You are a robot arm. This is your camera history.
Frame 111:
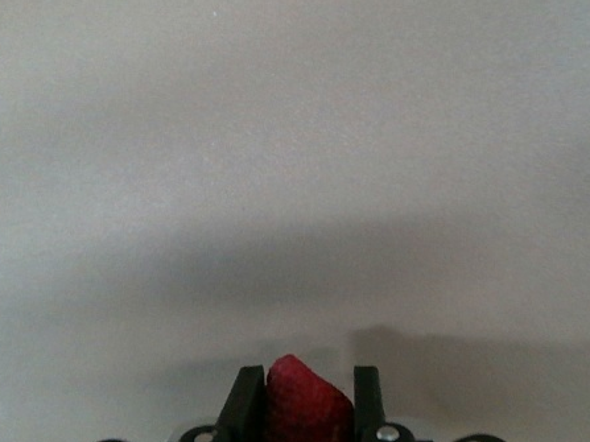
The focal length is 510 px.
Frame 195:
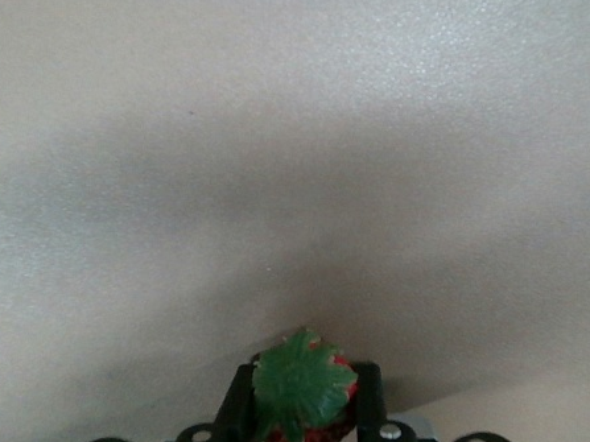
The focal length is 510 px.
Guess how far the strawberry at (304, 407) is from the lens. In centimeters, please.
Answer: 13.5 cm
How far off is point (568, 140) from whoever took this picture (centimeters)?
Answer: 13.7 cm
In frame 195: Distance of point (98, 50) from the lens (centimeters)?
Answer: 14.6 cm
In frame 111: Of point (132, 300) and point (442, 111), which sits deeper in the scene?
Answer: point (132, 300)
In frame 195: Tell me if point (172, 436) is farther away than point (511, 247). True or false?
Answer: true
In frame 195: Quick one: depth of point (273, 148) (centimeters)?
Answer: 14.7 cm
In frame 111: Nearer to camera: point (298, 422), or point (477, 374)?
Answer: point (298, 422)
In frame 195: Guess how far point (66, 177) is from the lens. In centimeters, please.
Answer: 15.5 cm
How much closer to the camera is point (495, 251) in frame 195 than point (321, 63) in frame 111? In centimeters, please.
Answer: 4.3 cm
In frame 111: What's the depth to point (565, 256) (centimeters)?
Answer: 16.4 cm
